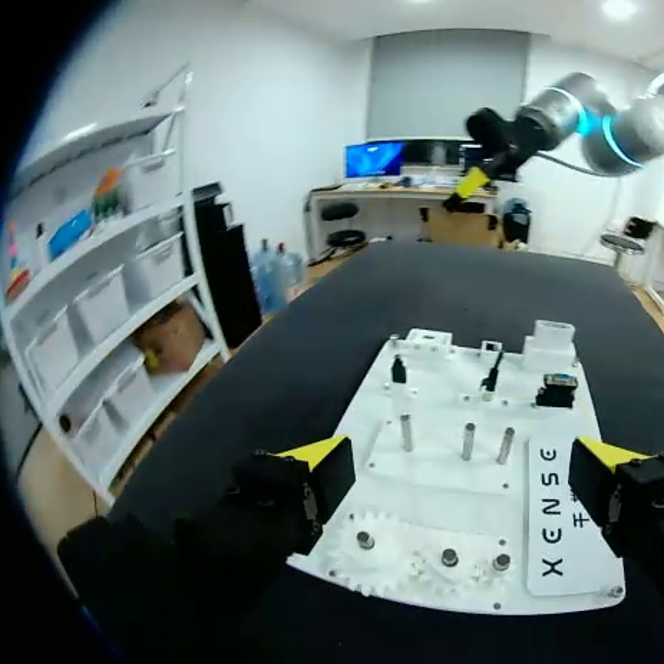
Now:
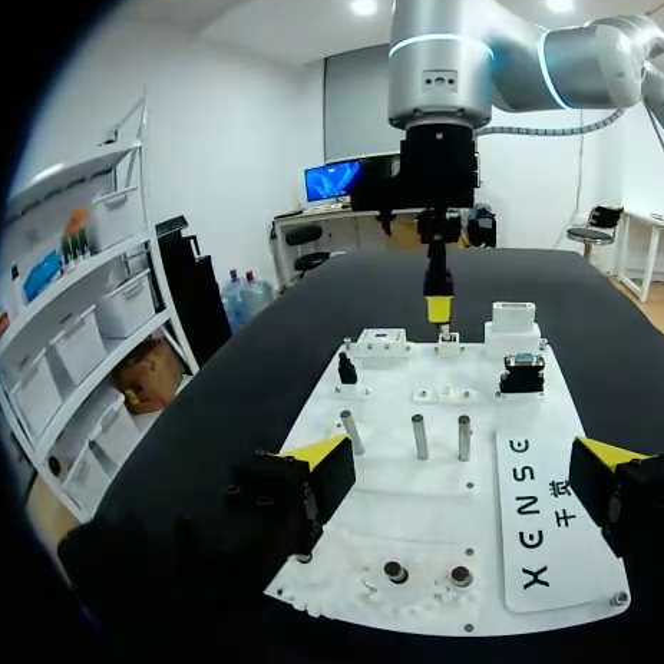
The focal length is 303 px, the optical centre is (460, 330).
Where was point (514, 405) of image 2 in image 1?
[546, 417]
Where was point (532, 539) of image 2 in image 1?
[553, 536]
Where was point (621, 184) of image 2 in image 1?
[658, 198]
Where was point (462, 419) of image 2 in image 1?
[508, 430]
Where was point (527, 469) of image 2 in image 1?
[553, 475]
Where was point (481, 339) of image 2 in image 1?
[520, 350]
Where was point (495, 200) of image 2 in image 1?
[532, 195]
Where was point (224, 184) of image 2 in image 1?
[262, 154]
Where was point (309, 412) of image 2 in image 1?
[357, 407]
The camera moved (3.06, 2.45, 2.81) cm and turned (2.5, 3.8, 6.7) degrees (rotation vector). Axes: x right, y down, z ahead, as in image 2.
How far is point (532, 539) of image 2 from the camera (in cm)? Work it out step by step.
In image 1: (553, 536)
Lens distortion: too large to triangulate
Estimated depth ~ 14.8 cm
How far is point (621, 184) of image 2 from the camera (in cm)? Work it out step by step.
In image 1: (658, 198)
Lens distortion: too large to triangulate
Estimated depth ~ 238.1 cm
